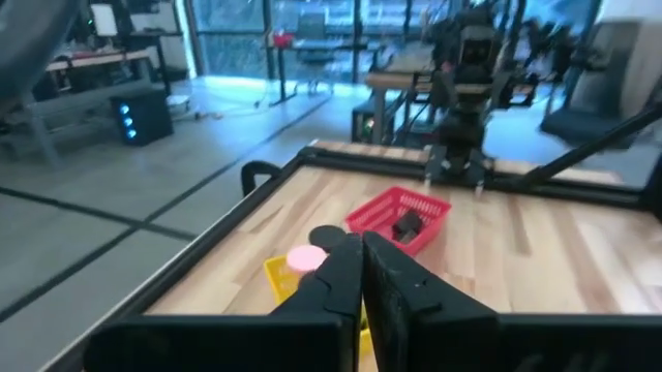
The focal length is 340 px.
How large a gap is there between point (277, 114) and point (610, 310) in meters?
4.224

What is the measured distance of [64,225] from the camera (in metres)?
2.163

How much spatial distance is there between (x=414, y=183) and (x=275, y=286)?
44.0 centimetres

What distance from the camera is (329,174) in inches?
31.34

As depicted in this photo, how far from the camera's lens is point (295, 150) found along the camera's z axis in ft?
10.656

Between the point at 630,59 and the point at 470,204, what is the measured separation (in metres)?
2.373

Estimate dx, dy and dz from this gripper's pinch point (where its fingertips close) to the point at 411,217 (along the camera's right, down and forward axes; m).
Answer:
(0.123, 0.028, 0.461)

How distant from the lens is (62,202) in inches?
96.03

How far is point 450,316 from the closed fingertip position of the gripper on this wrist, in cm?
5.4

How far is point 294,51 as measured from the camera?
16.107ft

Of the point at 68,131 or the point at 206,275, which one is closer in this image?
the point at 206,275

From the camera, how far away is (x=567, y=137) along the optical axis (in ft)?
6.867

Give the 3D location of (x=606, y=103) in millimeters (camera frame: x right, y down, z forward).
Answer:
(1846, -580, 2235)

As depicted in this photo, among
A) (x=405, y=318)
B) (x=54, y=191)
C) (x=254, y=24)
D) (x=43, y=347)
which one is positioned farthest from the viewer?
(x=254, y=24)

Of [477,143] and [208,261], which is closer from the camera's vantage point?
[208,261]

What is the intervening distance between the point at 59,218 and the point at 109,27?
2385 millimetres

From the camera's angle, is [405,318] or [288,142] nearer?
[405,318]

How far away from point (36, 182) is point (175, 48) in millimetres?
3029

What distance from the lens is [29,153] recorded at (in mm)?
3273

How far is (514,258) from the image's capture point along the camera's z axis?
0.517 meters

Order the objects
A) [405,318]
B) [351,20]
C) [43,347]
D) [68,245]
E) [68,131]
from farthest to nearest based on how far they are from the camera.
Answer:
[351,20] > [68,131] > [68,245] > [43,347] > [405,318]

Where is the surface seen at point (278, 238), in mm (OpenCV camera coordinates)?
(-93, 83, 574)

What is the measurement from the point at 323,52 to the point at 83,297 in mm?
4174

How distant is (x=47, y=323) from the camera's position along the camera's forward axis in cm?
146.6

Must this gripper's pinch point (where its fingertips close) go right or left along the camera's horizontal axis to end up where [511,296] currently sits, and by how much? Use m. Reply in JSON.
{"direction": "right", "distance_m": 0.231}

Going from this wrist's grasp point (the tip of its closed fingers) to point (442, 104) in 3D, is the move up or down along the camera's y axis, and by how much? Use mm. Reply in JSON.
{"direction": "up", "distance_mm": 151}

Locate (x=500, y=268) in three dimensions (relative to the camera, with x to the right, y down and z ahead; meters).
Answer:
(0.251, 0.118, 0.500)
